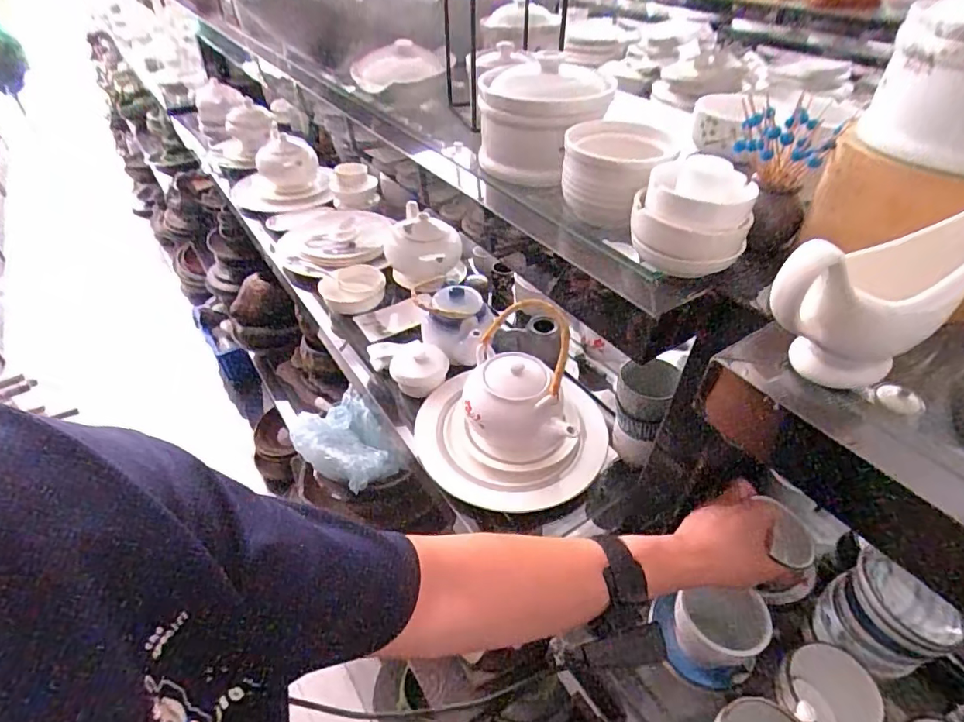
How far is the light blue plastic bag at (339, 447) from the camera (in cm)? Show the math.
Edge pixels: (307, 412), (356, 494)
Real span ~ 15.7 cm
Apparent span = sqrt((356 - 307)**2 + (494 - 412)**2) = 96 px
Focal length ~ 520 px
Depth = focal length * real span / apparent span = 520 * 15.7 / 96 = 85.0 cm
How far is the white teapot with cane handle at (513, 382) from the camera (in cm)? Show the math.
Edge pixels: (521, 299), (521, 465)
Real span ~ 21.6 cm
Apparent span = 465 - 299 = 166 px
Depth = focal length * real span / apparent span = 520 * 21.6 / 166 = 67.7 cm
